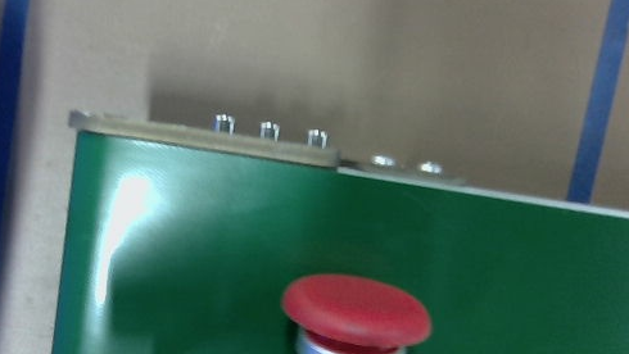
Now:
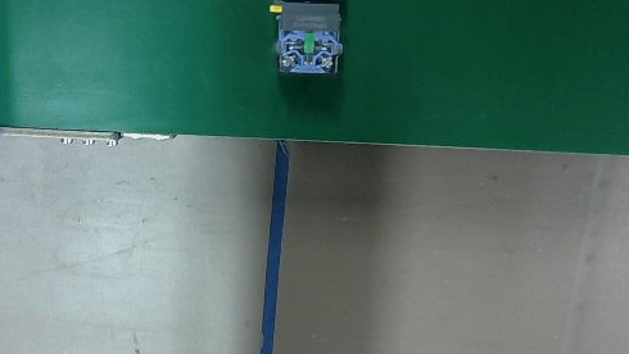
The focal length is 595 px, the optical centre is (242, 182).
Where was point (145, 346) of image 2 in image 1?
out of view
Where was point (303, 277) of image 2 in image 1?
out of view
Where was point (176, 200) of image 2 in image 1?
out of view
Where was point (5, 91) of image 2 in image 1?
out of view
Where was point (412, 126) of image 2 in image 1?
out of view
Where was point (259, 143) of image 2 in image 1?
out of view
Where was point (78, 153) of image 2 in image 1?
out of view
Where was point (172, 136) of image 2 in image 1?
out of view
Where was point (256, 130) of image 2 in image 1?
out of view
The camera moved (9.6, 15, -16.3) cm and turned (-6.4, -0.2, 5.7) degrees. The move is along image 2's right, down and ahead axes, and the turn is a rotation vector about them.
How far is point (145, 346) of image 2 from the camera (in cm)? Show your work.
Same point in image 1: out of view, so can't triangulate
Depth ≈ 47.3 cm
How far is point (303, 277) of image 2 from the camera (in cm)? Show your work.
Same point in image 1: out of view, so can't triangulate
Depth ≈ 46.3 cm
